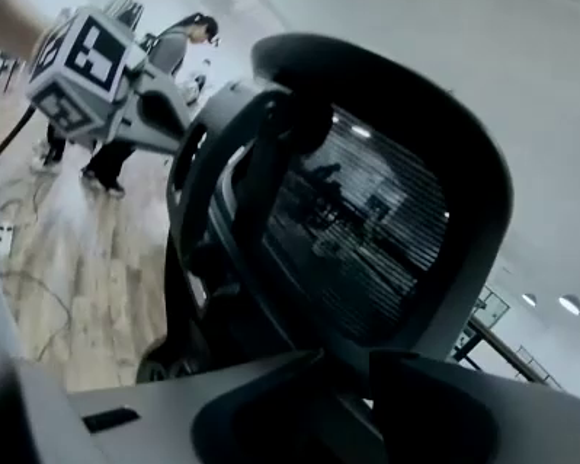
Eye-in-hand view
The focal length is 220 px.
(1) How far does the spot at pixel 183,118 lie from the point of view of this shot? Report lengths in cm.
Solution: 26.5
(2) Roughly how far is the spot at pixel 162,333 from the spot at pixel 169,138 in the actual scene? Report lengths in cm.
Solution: 119.7
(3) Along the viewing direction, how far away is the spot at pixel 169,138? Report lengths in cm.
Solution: 26.3
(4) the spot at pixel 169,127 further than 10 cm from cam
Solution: Yes
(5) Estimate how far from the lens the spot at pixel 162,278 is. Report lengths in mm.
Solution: 1452
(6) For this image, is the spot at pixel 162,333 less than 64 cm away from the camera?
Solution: No
